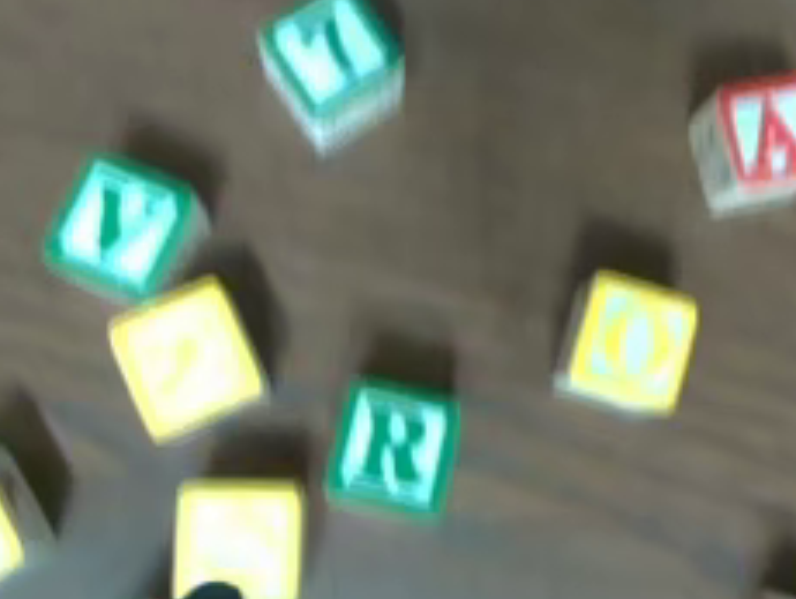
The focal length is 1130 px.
Input: Would pushing the yellow-edged block @ (628, 354) toward the yellow block @ (181, 341) send it rightward in this image?
Output: no
Input: Where should a robot be, left or right of the yellow-edged block @ (628, 354), to pull it away from the side edge of the picture it's nearest?
Output: left
